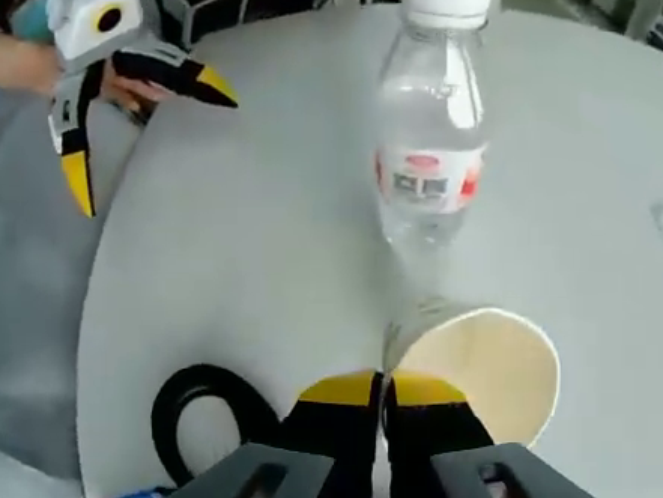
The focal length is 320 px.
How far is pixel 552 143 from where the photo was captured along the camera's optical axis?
0.24 m

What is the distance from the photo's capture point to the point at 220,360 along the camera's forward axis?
0.21m

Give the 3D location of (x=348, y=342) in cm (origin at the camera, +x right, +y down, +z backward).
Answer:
(1.0, 6.0, -20.0)

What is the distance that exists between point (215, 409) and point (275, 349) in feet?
0.21

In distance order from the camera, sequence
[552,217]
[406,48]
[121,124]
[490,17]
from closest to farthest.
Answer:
[406,48], [552,217], [121,124], [490,17]

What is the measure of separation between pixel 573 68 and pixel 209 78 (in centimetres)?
46.2

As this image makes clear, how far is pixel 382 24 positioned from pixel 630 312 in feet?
1.55

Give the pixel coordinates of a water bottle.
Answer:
(433,112)

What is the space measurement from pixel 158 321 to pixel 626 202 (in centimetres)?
42.8

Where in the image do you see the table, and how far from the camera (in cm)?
(599,239), 19.4 cm

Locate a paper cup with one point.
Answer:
[475,367]

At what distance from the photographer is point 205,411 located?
190 millimetres

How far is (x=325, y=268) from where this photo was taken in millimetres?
225

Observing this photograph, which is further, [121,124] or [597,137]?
[121,124]

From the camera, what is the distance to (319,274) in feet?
0.73

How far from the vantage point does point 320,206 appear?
0.814 feet

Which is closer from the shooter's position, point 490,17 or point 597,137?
point 597,137

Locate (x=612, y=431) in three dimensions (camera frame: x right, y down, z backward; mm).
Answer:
(191, 137, -131)

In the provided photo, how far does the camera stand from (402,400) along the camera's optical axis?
0.09m

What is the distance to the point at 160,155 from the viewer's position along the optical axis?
0.32 m
